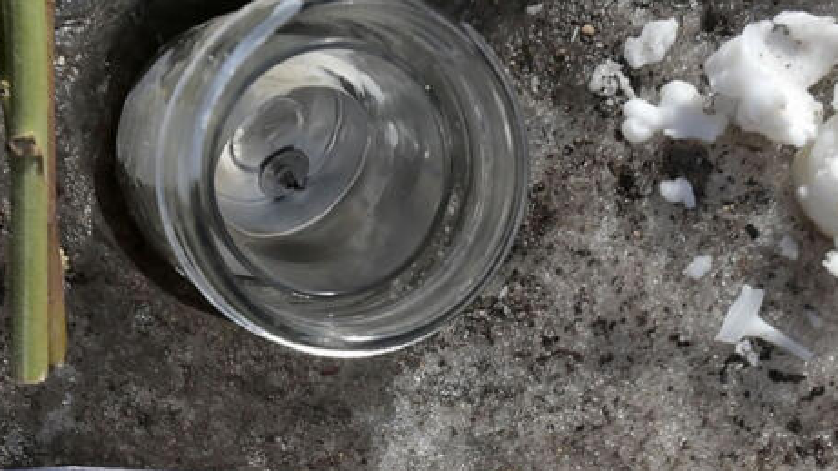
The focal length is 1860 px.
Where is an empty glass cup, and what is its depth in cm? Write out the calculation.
Pixel: (329, 164)
Edges: (120, 120), (522, 210)
Size in pixels = √((522 - 120)² + (210 - 120)²) = 412 px
Real size ≈ 8.0 cm
Distance = focal length · real size / size in pixels = 1860 · 8.0 / 412 = 36.1 cm
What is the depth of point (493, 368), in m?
0.401
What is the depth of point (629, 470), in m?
0.403
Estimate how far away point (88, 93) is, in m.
0.385
